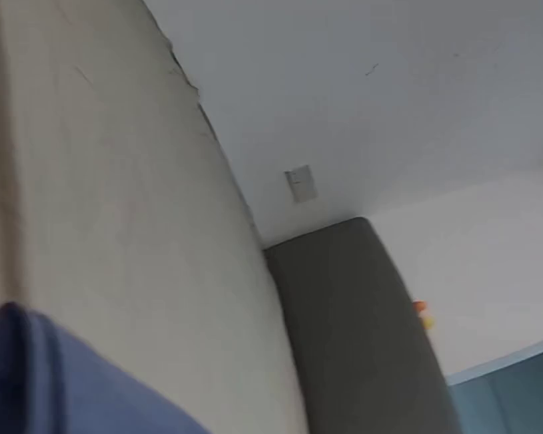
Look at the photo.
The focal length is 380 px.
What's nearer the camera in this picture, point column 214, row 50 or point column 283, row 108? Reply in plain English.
Closer: point column 214, row 50
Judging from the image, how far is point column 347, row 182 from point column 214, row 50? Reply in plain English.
Somewhere around 78 centimeters.
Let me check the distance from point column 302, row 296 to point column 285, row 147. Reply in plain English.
59 centimeters or so.
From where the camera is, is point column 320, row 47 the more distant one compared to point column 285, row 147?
No
